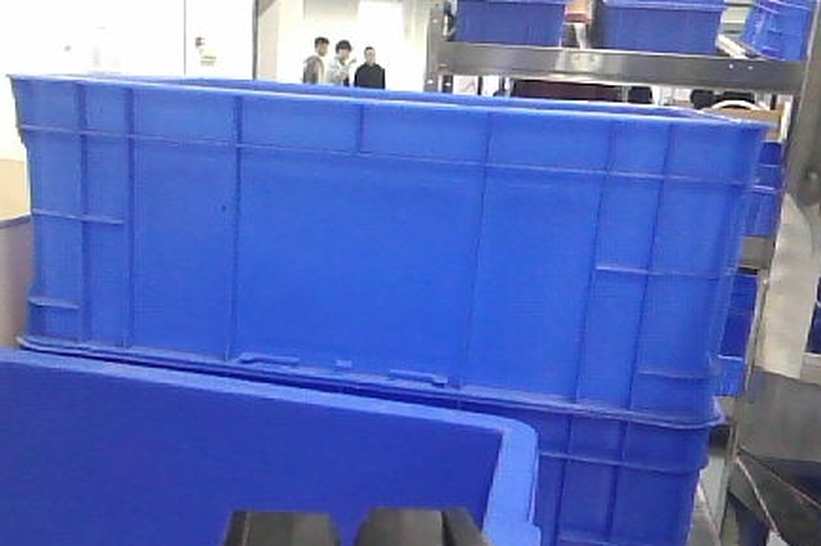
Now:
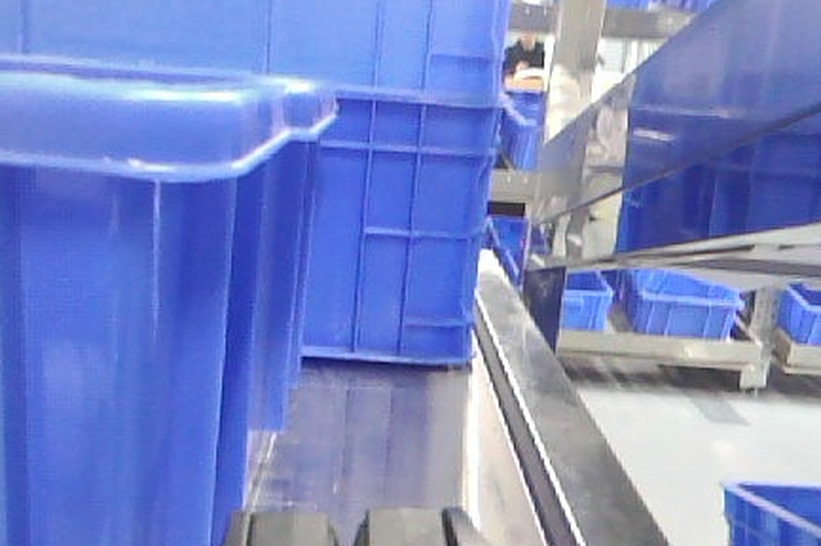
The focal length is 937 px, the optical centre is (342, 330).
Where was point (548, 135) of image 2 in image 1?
[755, 353]
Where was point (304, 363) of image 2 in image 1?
out of view
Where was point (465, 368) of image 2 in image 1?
out of view
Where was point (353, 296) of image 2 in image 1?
out of view
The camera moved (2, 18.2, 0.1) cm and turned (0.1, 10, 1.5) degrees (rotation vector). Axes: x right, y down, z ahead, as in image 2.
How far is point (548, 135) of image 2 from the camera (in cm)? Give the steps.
Match in image 1: (755, 353)
Lens distortion: small
Corrected for the turn = (755, 353) rotated by (-0.1, -10, -1.5) degrees = (572, 345)
Shift in y = 345 − 135 = 210 px
Pixels from centre = 345 − 330 = 15 px
Depth = (focal length × move down − pixels from centre × move ahead) / shift = (937 × 18.2 − 15 × 0.1) / 210 = (17053.4 − 1.5) / 210 = 17051.9 / 210 = 81.2 cm
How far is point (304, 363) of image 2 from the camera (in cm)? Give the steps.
Match in image 1: out of view, so can't triangulate
Depth ≈ 58.7 cm
